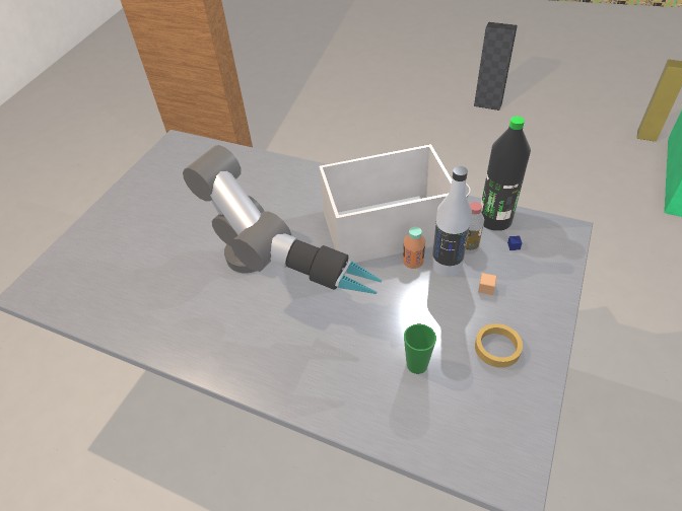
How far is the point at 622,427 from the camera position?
181.0 centimetres

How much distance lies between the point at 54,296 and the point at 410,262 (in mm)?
911

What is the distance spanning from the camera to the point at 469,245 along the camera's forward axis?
135.0 centimetres

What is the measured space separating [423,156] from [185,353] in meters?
0.78

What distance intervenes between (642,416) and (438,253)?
1096 mm

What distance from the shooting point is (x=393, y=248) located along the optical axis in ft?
4.49

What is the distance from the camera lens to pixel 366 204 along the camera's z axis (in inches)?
59.07

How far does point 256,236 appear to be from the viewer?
1116 mm

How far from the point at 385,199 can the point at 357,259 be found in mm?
231

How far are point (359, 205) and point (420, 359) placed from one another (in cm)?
54.4

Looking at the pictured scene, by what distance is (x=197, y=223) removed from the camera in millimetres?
1502

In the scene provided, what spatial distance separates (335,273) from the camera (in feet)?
3.63

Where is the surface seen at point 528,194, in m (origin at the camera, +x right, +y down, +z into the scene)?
(0.893, -0.294, 2.591)

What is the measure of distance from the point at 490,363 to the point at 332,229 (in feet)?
1.65

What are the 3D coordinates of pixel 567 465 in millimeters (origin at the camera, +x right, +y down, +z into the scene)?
(723, 671, 1734)

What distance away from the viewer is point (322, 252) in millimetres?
1120

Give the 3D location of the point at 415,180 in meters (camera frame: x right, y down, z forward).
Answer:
(0.204, -0.205, 1.479)

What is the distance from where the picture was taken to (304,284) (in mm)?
1334
